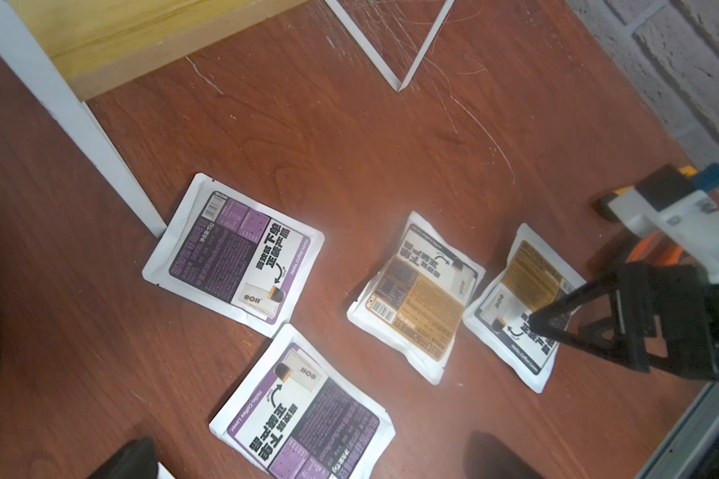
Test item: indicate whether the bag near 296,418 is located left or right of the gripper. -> Left.
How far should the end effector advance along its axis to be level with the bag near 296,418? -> About 115 mm.
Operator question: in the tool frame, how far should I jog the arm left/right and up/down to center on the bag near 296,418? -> 14 mm to the left and 132 mm down.
